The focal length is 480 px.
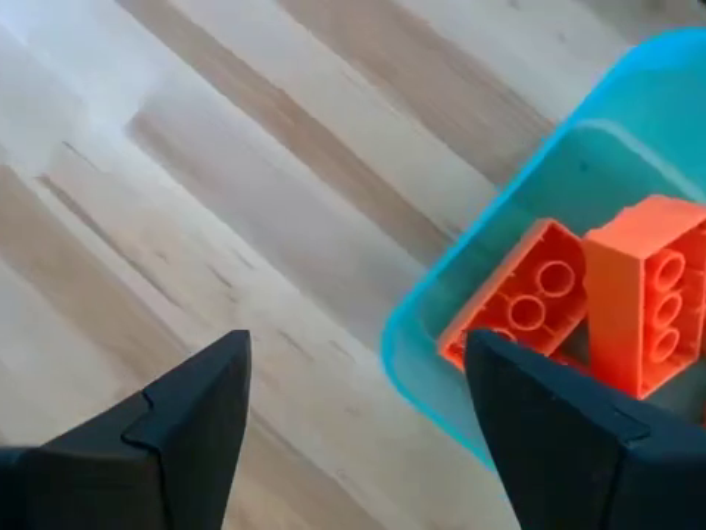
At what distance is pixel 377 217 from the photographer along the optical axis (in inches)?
8.26

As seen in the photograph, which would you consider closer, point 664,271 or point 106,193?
point 664,271

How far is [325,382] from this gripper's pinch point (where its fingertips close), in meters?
0.118

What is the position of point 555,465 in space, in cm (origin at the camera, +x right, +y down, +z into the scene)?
(3.0, 3.0, 7.4)

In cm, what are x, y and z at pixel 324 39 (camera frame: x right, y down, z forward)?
(-1.3, -9.6, 20.2)

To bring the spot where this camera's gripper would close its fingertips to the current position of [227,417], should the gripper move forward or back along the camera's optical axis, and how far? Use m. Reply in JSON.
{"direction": "back", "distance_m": 0.024}

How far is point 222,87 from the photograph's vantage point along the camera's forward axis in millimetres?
208

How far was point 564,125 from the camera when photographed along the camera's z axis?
198mm

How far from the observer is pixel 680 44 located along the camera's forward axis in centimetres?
19.0

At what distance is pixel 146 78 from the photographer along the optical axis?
211 millimetres

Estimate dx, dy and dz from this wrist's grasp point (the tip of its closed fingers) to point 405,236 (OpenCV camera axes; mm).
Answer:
(20, -31, 100)

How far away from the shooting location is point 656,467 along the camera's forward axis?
0.181ft

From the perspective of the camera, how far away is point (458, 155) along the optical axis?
0.204 meters

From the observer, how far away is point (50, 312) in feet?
0.751

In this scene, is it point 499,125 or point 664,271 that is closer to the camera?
point 664,271

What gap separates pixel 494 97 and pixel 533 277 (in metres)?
0.075

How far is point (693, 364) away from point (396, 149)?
15.2cm

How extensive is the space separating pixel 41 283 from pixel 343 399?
160 mm

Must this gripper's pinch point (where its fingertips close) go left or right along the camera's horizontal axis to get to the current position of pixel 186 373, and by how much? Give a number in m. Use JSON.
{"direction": "left", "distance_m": 0.031}

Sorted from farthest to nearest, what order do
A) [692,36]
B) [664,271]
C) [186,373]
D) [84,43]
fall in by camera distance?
[84,43] > [692,36] > [664,271] > [186,373]

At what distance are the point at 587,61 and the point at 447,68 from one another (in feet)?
0.177

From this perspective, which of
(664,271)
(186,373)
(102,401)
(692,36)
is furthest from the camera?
(102,401)

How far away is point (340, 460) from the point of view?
225 millimetres

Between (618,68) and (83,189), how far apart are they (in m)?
0.238

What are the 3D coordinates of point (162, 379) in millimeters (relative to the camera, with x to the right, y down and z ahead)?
(-32, 19, 78)

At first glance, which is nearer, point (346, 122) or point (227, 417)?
point (227, 417)

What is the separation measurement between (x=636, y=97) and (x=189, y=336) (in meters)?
0.216
